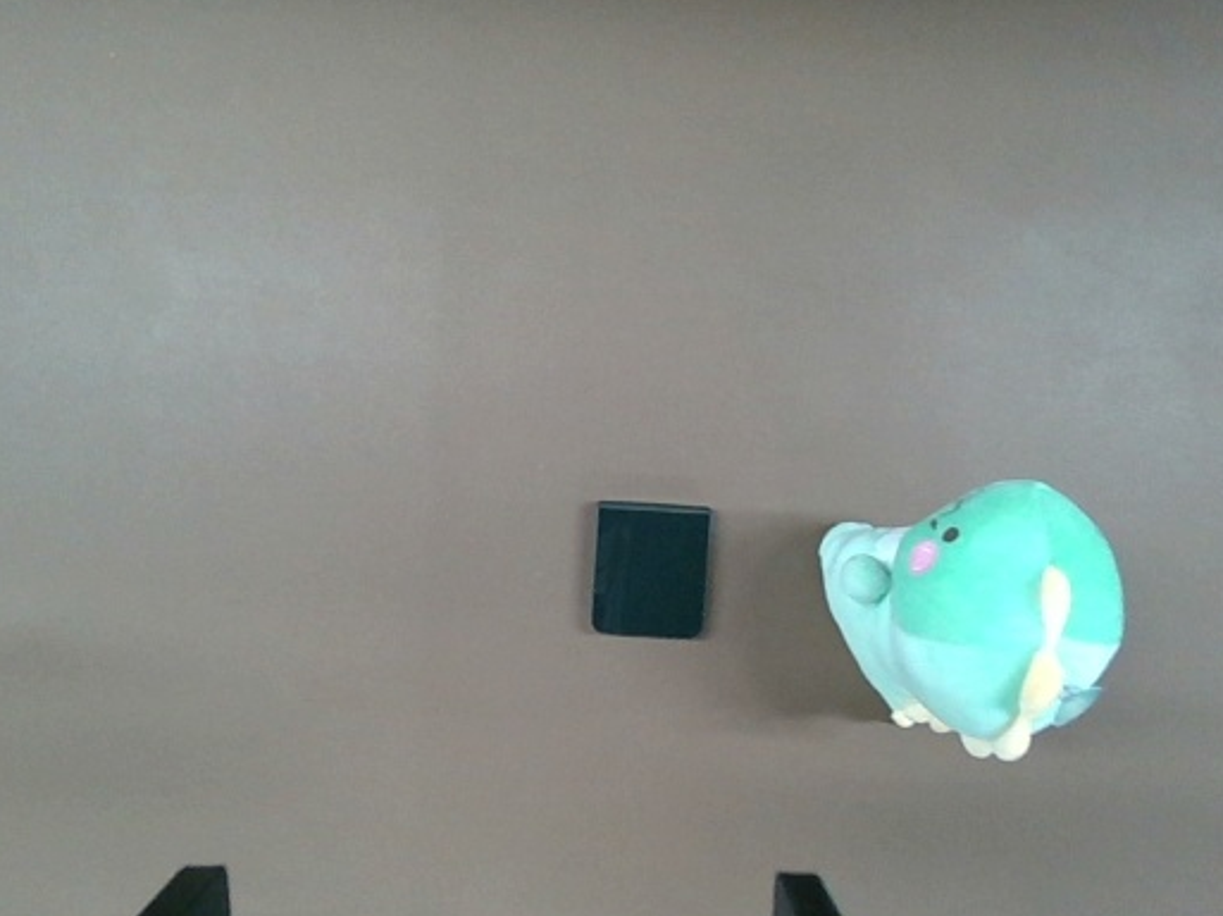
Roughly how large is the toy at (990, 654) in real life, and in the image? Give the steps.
True size ≈ 12.2 cm
Edges: (951, 505), (1017, 756)
Size in pixels = √((1017 − 951)² + (756 − 505)²) = 260 px
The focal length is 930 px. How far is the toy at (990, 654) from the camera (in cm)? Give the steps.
Distance = focal length × true size / size in pixels = 930 × 12.2 / 260 = 43.6 cm
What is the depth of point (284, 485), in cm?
60.2
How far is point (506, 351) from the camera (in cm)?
58.6
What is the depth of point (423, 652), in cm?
61.2
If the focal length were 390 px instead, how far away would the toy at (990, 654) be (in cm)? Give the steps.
Distance = focal length × true size / size in pixels = 390 × 12.2 / 260 = 18.3 cm
